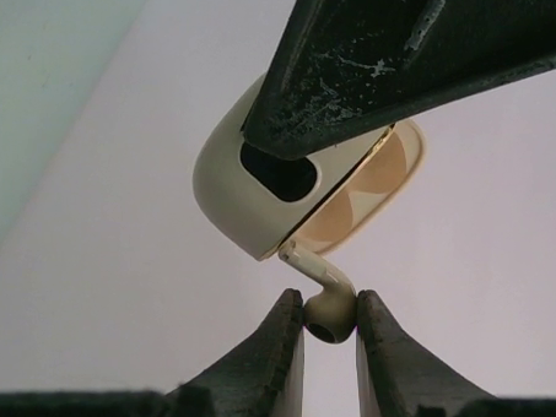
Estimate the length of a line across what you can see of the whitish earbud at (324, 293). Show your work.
True size ≈ 2.6 cm
Edges: (307, 249), (343, 341)
Apparent size = √((343 - 307)² + (341 - 249)²) = 99 px
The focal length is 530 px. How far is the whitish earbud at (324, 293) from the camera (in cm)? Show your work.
Distance = focal length × true size / apparent size = 530 × 2.6 / 99 = 13.9 cm
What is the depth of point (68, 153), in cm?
68.3
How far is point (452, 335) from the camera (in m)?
0.821
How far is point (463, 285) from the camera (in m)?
0.825
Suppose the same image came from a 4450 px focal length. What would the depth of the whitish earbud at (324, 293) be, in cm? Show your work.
Distance = focal length × true size / apparent size = 4450 × 2.6 / 99 = 116.9 cm
